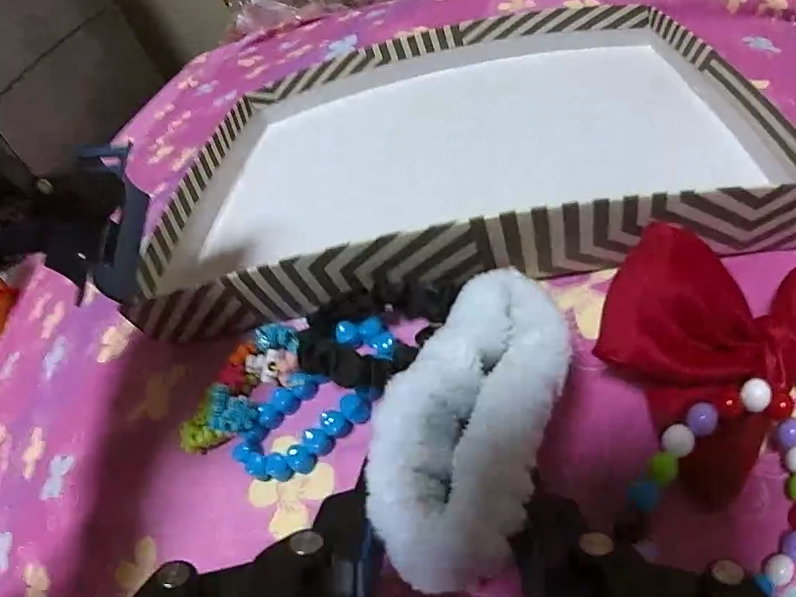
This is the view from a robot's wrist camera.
distance camera to the white fluffy scrunchie near [457, 426] ... 10.5 centimeters
the white fluffy scrunchie near [457, 426] breadth ... 3.9 centimeters
